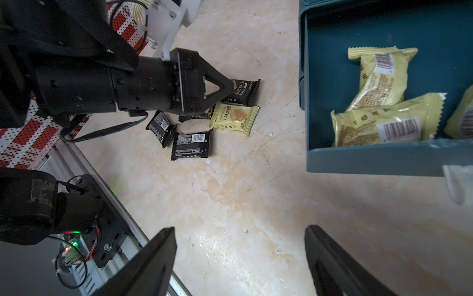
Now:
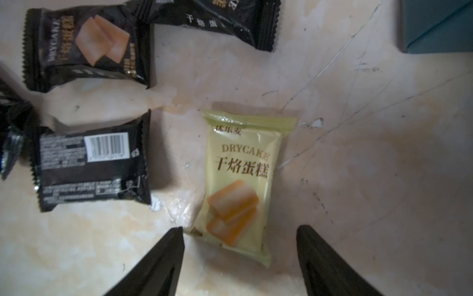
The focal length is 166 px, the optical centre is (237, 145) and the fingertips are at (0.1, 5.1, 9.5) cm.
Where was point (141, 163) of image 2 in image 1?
[207, 144]
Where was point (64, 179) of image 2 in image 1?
[182, 148]
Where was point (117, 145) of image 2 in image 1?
[201, 137]
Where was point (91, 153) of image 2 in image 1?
[192, 139]
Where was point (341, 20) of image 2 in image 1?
[282, 100]
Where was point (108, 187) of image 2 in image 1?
[195, 150]
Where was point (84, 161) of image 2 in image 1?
[190, 142]
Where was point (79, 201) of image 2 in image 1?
[185, 155]
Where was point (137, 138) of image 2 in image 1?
[207, 136]
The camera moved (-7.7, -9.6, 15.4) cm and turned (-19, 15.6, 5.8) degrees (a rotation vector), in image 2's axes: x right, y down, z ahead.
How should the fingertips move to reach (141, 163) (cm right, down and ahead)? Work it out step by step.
Match in image 1: (207, 144)
Lens distortion: small
With the camera's turn undone = (207, 144) rotated by (19, -15.6, -5.8) degrees = (150, 90)
Shift in y = 90 - 163 = -73 px
Pixels from centre = 90 - 145 = -55 px
Depth = (focal length * move down - pixels from centre * move ahead) / shift = (166 * (-9.6) - (-55) * 15.4) / (-73) = (-1593.6 - (-847)) / (-73) = -746.6 / (-73) = 10.2 cm
Right of the camera = (x - centre x) * depth / focal length = (141 - 237) * 10.2 / 166 = -5.9 cm
Down from the camera = (y - centre y) * depth / focal length = (163 - 145) * 10.2 / 166 = 1.1 cm
Offset = (right, down, depth) - fingertips = (-5.9, 1.1, 10.2) - (0.1, 5.1, 9.5) = (-6.0, -4.0, 0.7) cm
Between the fingers? no
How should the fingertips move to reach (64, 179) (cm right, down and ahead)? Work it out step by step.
Match in image 1: (182, 148)
Lens distortion: small
With the camera's turn undone = (182, 148) rotated by (19, -15.6, -5.8) degrees = (118, 97)
Shift in y = 97 - 179 = -82 px
Pixels from centre = 97 - 145 = -48 px
Depth = (focal length * move down - pixels from centre * move ahead) / shift = (166 * (-9.6) - (-48) * 15.4) / (-82) = (-1593.6 - (-739.2)) / (-82) = -854.4 / (-82) = 10.4 cm
Right of the camera = (x - centre x) * depth / focal length = (64 - 237) * 10.4 / 166 = -10.8 cm
Down from the camera = (y - centre y) * depth / focal length = (179 - 145) * 10.4 / 166 = 2.1 cm
Offset = (right, down, depth) - fingertips = (-10.8, 2.1, 10.4) - (0.1, 5.1, 9.5) = (-10.9, -3.0, 0.9) cm
Between the fingers? no
